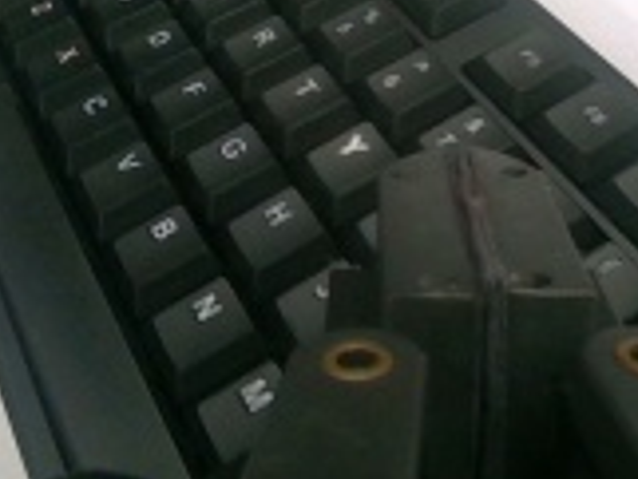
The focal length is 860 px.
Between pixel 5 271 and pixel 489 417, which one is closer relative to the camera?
pixel 489 417

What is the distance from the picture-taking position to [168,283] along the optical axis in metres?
0.153

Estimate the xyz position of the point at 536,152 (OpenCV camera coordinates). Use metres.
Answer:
(0.040, -0.016, 0.157)

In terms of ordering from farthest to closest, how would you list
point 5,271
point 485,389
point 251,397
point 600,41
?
point 600,41 > point 5,271 > point 251,397 > point 485,389

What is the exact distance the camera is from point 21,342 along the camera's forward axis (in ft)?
0.511

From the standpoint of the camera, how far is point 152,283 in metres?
0.153

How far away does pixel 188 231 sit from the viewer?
0.157m

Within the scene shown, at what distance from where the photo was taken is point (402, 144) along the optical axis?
164mm

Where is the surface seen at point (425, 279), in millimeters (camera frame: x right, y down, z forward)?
(10, 4, 81)

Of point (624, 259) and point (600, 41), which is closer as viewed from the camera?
point (624, 259)

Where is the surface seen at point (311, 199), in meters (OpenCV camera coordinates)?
(-0.001, -0.008, 0.162)

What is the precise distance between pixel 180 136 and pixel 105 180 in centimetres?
1.7

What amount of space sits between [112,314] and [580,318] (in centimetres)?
9.5

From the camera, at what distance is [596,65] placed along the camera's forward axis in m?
0.163

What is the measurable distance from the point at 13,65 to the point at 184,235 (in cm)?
7.0

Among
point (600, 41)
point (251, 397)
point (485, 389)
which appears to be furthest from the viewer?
point (600, 41)

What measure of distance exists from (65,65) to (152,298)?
0.065m

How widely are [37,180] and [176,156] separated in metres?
0.028

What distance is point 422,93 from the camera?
16.4 centimetres

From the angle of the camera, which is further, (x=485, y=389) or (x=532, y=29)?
(x=532, y=29)

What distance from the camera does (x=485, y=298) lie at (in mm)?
79

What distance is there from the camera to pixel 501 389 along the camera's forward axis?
0.079 m

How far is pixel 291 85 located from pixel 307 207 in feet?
0.099
